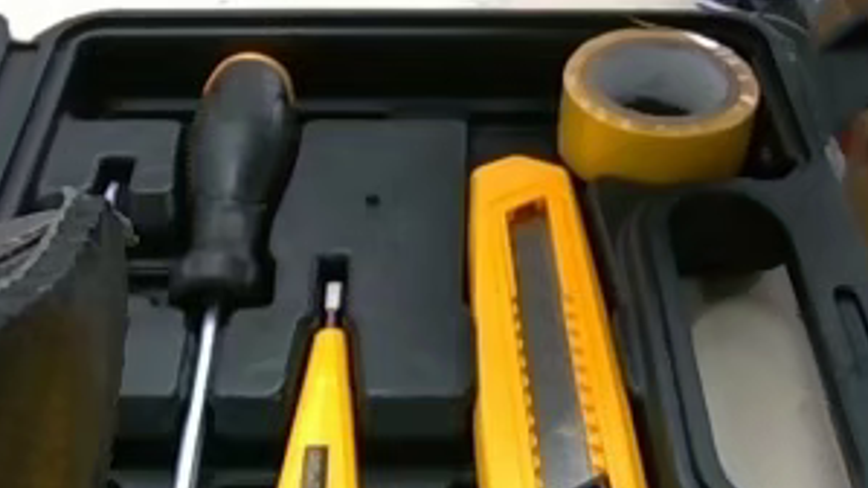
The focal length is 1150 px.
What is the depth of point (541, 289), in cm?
23.8
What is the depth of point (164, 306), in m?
0.242
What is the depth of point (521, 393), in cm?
21.7
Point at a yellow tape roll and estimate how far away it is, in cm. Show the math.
Position in the image: (657, 100)
Edge pixels: (564, 106), (756, 106)
Size in pixels = 756 − 564 = 192 px
Real size ≈ 4.3 cm
Distance from the camera = focal length × real size ÷ size in pixels = 1150 × 4.3 ÷ 192 = 25.8 cm
